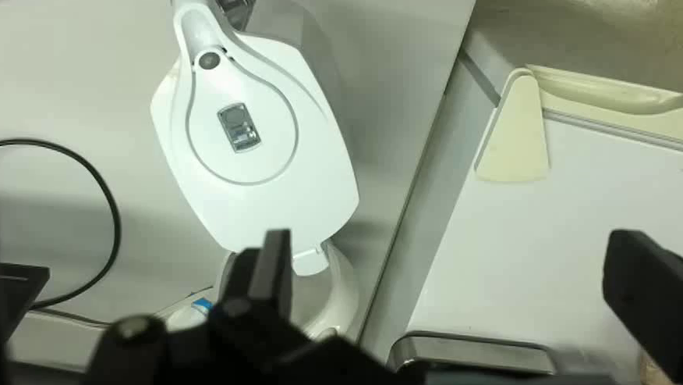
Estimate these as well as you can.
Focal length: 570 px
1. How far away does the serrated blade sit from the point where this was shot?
no serrated blade in view
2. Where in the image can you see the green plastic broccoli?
green plastic broccoli not visible
